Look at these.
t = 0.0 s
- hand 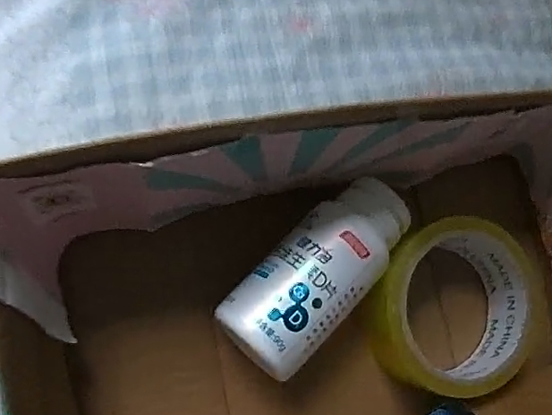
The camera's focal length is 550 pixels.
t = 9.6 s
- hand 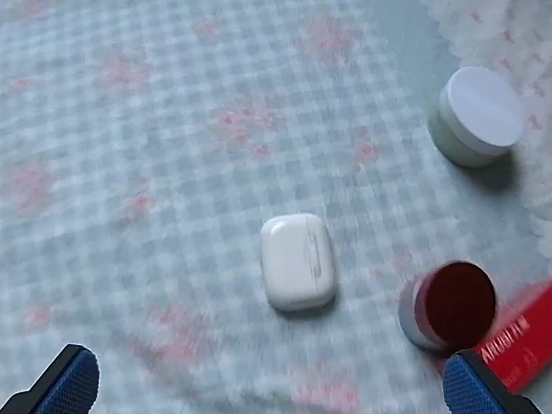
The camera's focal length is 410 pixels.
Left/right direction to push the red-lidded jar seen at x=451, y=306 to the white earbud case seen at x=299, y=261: left.
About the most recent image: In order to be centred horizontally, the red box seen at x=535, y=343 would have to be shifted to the left.
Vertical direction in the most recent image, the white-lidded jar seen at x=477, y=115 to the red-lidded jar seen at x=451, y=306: down.
